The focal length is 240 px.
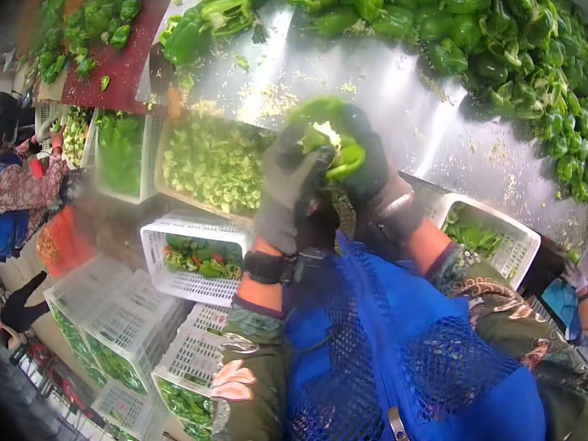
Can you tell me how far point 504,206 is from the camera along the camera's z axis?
1.674 ft

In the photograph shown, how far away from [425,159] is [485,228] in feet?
1.502

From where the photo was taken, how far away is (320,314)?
1.044ft

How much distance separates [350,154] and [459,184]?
1.468 feet

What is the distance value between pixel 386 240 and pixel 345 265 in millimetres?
68

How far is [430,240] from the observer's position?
26.1 cm

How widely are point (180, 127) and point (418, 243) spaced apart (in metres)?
0.873

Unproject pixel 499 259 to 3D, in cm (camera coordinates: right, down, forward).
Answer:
(82.4, 18.3, 69.9)

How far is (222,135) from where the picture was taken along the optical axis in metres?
0.756

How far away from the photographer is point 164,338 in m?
0.979

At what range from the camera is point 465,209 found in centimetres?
67.9

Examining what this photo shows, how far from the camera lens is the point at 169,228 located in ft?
3.111

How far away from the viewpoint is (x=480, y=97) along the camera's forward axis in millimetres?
426

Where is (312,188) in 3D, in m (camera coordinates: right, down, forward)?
(0.019, -0.033, 0.248)

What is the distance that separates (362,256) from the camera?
0.286 meters

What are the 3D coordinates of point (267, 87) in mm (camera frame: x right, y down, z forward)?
(-65, -294, 477)
